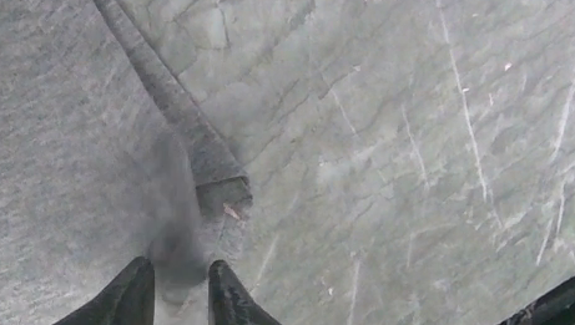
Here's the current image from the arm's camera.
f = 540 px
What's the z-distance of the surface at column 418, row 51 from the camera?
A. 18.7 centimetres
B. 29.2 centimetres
A.
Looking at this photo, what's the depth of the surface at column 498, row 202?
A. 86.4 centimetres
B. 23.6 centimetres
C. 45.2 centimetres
B.
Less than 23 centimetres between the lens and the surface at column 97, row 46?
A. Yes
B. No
A.
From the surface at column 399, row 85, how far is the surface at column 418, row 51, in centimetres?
1.2 centimetres
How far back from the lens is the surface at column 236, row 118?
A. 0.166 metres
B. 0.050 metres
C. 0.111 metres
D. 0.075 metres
A.
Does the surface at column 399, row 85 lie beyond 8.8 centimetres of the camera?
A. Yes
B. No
A.
